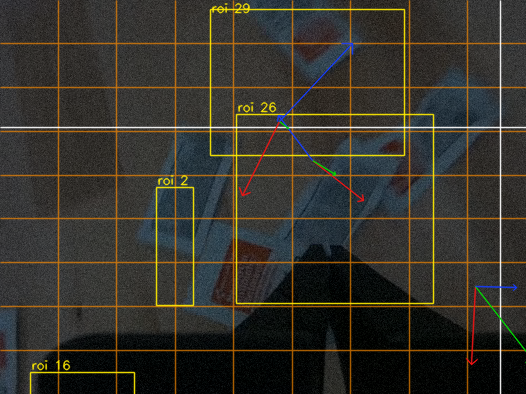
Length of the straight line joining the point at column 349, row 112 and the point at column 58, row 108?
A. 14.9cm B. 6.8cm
A.
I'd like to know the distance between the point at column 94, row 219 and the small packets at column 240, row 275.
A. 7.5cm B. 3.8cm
A.
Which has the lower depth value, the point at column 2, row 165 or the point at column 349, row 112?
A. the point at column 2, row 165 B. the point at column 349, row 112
B.
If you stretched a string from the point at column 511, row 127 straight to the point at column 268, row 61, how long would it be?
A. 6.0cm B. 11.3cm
B.
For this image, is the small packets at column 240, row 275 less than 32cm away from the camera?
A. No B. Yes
B.
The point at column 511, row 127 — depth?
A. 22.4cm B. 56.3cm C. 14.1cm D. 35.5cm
C.
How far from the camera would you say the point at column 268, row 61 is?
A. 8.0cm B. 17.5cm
B.
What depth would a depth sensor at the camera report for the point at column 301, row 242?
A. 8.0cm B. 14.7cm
B.
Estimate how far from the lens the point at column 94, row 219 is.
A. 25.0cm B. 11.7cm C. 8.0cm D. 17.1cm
D.
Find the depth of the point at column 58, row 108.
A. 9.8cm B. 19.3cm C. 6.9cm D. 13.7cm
B.
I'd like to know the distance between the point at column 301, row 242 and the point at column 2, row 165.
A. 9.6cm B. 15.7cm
B.
